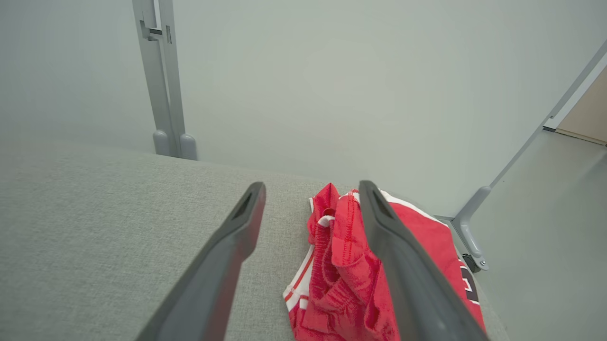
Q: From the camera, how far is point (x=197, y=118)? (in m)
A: 0.62 m
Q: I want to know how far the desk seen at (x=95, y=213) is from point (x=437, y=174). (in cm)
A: 83 cm
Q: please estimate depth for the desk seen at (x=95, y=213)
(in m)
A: 0.25 m
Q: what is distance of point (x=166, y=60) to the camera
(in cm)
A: 53 cm
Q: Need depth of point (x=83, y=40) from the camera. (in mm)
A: 496 mm
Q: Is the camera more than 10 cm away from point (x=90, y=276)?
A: yes
